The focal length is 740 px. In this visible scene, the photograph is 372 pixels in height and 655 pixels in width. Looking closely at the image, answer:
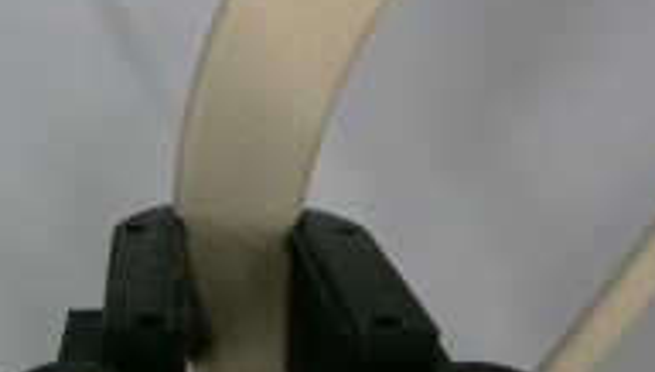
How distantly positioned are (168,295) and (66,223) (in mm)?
96

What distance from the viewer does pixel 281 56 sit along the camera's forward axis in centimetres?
8.0

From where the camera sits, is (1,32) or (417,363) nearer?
(417,363)

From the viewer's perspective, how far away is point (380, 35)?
0.162m

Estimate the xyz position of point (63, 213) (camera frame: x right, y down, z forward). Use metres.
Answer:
(-0.059, 0.006, 0.158)

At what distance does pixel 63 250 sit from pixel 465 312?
90mm

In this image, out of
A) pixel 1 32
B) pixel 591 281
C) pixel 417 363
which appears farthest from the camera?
pixel 591 281

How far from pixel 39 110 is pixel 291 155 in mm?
95

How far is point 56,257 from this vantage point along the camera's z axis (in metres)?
0.159

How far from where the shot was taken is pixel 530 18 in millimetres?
165

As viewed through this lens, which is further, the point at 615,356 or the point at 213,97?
the point at 615,356

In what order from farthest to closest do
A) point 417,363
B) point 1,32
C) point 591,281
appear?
point 591,281, point 1,32, point 417,363

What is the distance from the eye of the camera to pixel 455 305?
0.557ft

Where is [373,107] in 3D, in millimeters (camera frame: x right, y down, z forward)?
(9, -16, 163)

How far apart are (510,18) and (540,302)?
6.0 cm

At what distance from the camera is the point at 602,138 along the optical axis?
6.67 inches

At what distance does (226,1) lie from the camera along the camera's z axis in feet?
0.256

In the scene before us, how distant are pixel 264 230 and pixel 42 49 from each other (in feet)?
0.313

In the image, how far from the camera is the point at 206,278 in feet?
0.276

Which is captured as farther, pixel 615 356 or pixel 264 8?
pixel 615 356

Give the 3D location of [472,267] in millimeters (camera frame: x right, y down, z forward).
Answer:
(30, 18, 169)

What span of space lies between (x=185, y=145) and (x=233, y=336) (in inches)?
0.92

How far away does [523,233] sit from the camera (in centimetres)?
17.0
